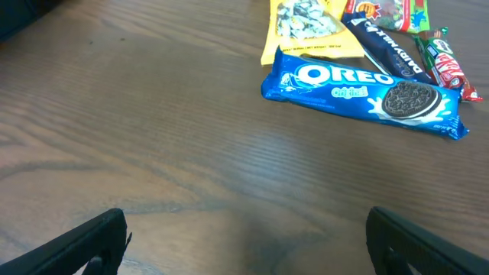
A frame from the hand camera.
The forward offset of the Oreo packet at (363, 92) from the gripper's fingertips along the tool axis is 6 in.
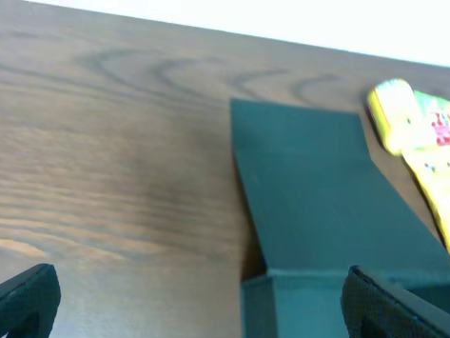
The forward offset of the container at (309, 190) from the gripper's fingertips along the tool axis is 10 in.
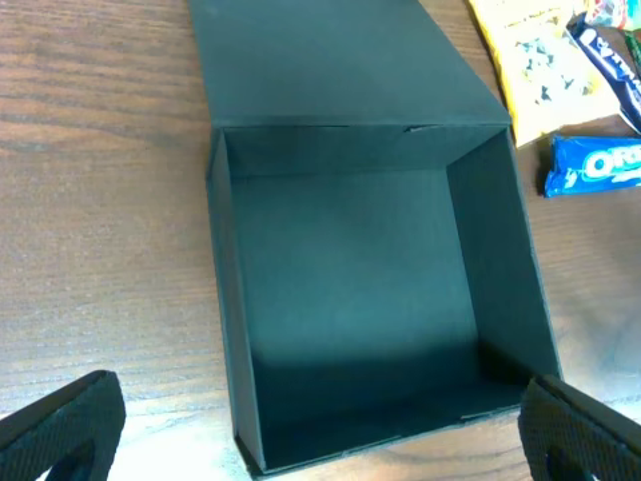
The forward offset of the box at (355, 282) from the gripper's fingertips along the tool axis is 8 in.
